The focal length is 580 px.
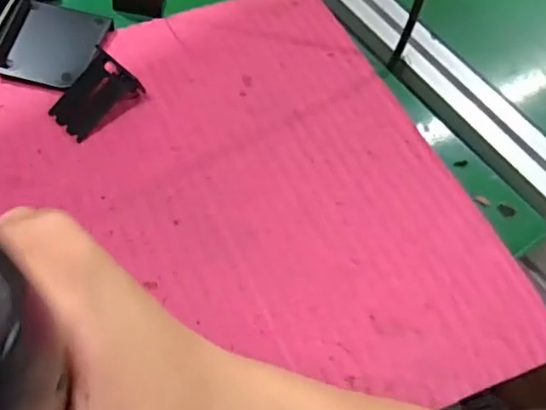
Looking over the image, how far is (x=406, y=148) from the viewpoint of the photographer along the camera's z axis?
0.420 meters

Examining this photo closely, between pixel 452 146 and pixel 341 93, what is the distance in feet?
0.280

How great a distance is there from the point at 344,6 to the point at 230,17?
10.2cm

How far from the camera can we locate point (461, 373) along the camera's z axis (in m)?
0.358

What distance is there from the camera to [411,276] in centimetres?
37.1

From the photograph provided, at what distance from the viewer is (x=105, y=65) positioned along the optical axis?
0.376m

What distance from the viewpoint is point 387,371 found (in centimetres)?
34.5

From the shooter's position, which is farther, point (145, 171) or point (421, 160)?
point (421, 160)

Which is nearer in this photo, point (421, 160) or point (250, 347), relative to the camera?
point (250, 347)

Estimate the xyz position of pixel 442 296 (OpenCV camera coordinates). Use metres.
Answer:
(0.099, 0.054, 0.370)

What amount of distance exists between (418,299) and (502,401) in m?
0.761

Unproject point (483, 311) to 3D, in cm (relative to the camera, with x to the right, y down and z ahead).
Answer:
(12.2, 6.3, 37.4)

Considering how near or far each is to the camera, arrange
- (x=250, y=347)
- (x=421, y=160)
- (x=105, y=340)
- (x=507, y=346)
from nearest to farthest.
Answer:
(x=105, y=340), (x=250, y=347), (x=507, y=346), (x=421, y=160)

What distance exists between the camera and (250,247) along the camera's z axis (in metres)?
0.360

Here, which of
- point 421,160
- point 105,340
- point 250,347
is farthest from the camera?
point 421,160

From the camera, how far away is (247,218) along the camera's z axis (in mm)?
369

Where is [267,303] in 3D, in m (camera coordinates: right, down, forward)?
(-0.004, 0.057, 0.346)

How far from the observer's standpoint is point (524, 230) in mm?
413

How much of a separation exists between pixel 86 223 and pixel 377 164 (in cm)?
19.6

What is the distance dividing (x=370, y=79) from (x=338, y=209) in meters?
0.116

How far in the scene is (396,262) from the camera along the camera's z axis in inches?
14.70

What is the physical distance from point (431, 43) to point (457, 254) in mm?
187
